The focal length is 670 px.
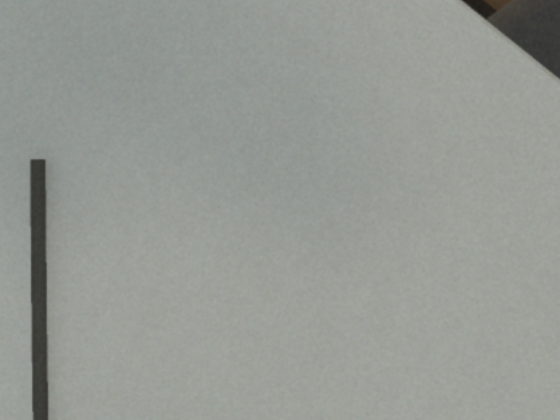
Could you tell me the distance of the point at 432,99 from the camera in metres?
0.22

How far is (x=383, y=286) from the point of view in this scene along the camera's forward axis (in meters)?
0.22

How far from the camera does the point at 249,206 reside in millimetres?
222

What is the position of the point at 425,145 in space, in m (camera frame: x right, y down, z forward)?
(0.048, -0.022, 0.223)

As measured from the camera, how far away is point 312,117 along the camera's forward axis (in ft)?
0.73

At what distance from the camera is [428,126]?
0.22 meters

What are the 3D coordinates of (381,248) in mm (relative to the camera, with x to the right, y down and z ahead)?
(33, 12, 224)

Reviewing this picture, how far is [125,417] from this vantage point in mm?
223

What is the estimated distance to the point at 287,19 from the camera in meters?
0.22

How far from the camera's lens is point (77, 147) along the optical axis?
8.64 inches

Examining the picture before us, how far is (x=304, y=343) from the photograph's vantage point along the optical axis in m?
0.22

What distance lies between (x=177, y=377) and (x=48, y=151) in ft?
0.29

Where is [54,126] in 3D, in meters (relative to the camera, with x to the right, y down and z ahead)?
(-0.076, -0.028, 0.219)
